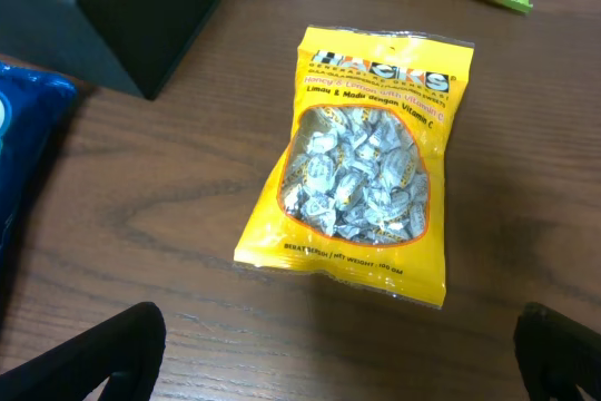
Operator: Sliding the yellow sweet packet @ (x=347, y=217) away from the blue Oreo pack? Push it left or right, as the camera sees it?
Robot: right
Operator: If the arm was aimed at the blue Oreo pack but stopped at the yellow sweet packet @ (x=347, y=217), on which side of its target did it miss, left or right?
Robot: right
